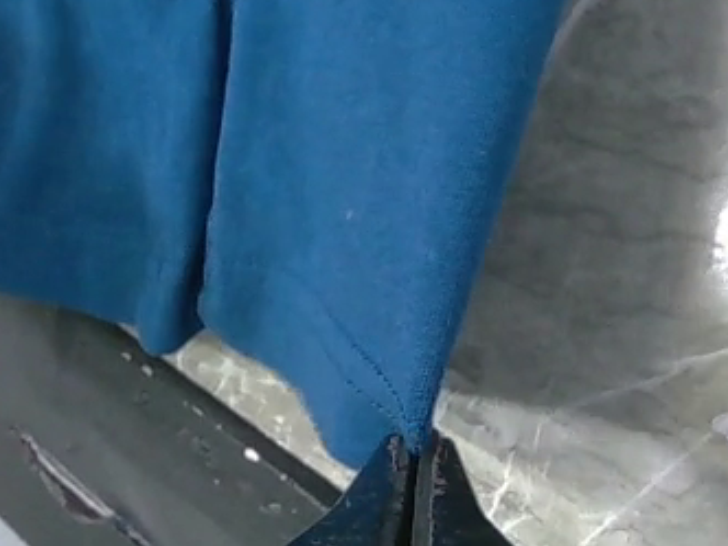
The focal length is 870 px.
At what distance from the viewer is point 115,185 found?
25.5cm

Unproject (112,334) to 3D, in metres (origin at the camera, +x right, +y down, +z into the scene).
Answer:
(-0.083, 0.021, 0.295)

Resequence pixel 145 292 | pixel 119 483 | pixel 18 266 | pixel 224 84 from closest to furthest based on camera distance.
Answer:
pixel 224 84, pixel 145 292, pixel 18 266, pixel 119 483

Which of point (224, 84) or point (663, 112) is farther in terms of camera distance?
point (224, 84)

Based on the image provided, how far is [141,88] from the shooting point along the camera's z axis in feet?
0.795

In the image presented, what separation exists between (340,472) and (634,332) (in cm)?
9.9

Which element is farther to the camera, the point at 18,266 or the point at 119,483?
the point at 119,483

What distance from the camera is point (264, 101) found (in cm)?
20.7

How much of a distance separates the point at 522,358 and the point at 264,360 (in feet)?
0.234

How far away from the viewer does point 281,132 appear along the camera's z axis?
0.668 feet

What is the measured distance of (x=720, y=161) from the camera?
14.9 centimetres

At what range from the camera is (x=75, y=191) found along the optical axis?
0.264 metres

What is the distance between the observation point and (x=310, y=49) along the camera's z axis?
191 mm

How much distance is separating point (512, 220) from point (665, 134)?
0.038 m

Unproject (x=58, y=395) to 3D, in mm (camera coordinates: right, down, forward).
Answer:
(-112, 46, 325)

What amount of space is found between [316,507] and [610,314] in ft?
0.366

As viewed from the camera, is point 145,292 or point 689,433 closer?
point 689,433

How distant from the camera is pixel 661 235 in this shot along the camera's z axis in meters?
0.159

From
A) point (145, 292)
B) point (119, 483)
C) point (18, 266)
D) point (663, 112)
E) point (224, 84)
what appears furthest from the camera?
point (119, 483)

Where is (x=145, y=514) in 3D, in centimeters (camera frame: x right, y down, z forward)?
(-7.5, 8.4, 30.1)

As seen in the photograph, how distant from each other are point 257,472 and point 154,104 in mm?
107

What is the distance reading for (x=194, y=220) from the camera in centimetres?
23.1

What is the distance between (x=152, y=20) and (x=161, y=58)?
1.0 cm
